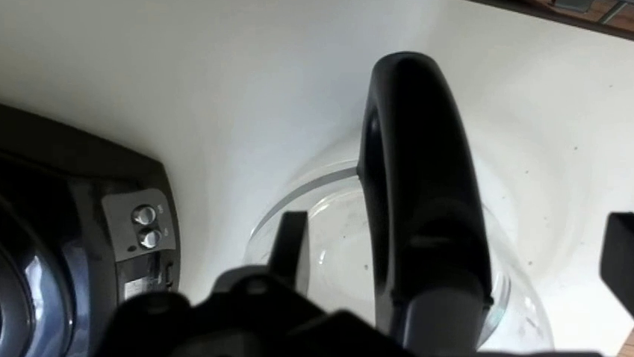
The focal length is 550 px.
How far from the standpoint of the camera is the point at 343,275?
1.037ft

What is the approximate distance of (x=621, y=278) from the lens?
144 millimetres

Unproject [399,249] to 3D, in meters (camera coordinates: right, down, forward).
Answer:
(0.024, 0.021, 0.159)

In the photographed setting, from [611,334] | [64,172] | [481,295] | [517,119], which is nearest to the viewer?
[481,295]

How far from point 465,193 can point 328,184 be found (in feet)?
0.454

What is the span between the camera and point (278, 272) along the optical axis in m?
0.125

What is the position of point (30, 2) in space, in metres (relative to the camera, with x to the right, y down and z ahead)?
(-0.126, -0.078, 0.251)

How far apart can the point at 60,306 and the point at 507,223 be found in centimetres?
22.9

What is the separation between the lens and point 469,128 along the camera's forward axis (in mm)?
275

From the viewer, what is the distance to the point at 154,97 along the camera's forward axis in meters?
0.270

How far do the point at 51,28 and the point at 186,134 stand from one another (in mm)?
75

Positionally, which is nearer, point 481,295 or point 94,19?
point 481,295

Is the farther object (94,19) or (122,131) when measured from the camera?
(122,131)

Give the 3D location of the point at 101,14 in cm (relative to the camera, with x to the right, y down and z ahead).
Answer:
(-9.6, -7.4, 25.2)

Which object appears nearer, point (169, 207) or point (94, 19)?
point (94, 19)

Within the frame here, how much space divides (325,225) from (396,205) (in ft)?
0.458

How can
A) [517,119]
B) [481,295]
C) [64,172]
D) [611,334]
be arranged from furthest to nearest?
[611,334], [517,119], [64,172], [481,295]

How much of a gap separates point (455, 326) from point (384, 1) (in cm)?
15.6

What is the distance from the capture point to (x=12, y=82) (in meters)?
0.268

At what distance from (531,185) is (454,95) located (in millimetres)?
70

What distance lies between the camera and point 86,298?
26.3cm

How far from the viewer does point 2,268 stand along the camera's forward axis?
0.249 metres

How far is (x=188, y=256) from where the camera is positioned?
0.314 meters
